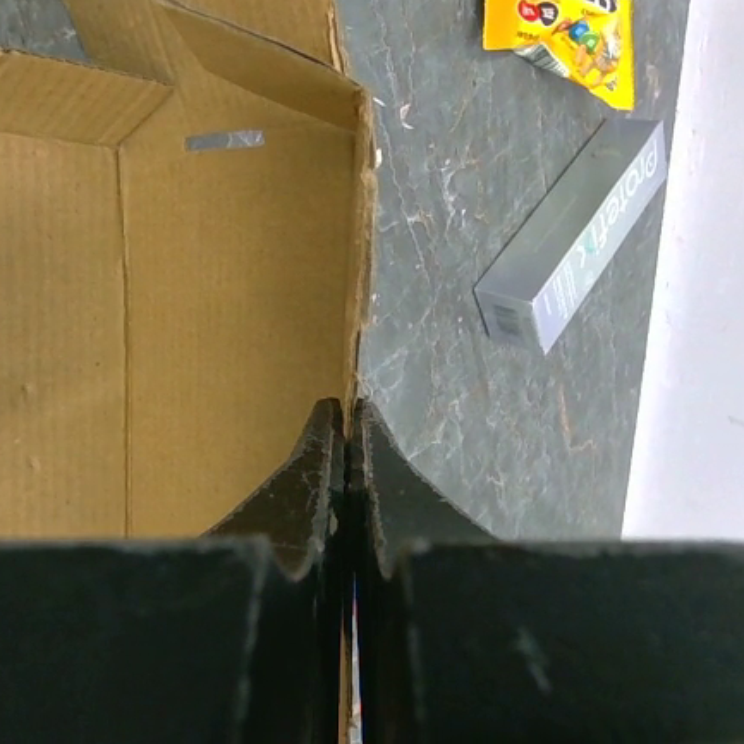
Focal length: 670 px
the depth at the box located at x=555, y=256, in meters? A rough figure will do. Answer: 0.37 meters.
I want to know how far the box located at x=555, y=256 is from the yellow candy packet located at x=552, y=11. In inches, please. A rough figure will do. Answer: 5 inches.
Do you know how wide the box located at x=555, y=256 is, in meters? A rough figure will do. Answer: 0.05 meters.
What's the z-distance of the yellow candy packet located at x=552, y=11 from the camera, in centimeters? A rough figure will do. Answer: 31 centimeters.
